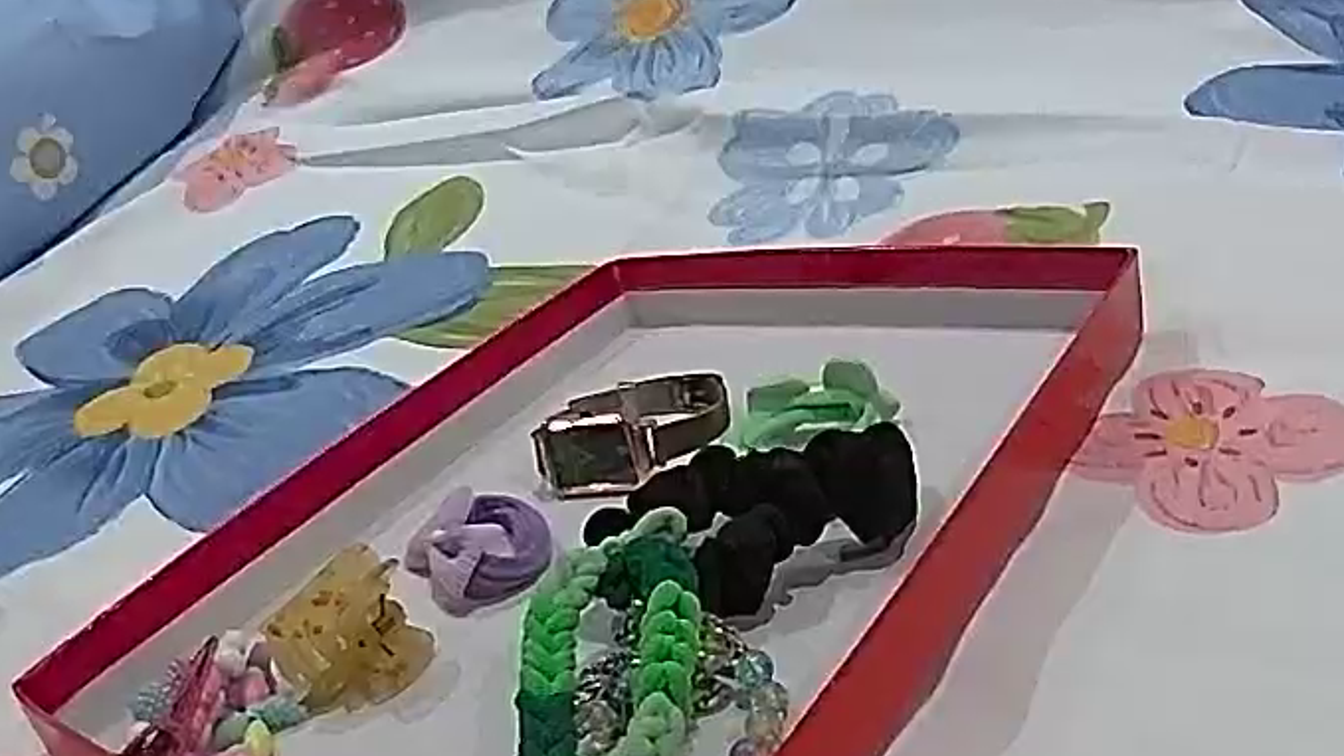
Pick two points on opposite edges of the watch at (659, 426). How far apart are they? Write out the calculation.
Physical size ≈ 6.2 cm
Endpoints: (537, 463), (731, 406)
Apparent size = sqrt((731 - 537)^2 + (463 - 406)^2) = 202 px
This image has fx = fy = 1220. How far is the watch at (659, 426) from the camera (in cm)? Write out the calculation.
Distance = focal length * physical size / apparent size = 1220 * 6.2 / 202 = 37.4 cm
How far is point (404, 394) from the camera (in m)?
0.407
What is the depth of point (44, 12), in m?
0.691
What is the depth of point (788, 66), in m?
0.571
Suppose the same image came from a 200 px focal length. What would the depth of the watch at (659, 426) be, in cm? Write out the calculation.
Distance = focal length * physical size / apparent size = 200 * 6.2 / 202 = 6.1 cm
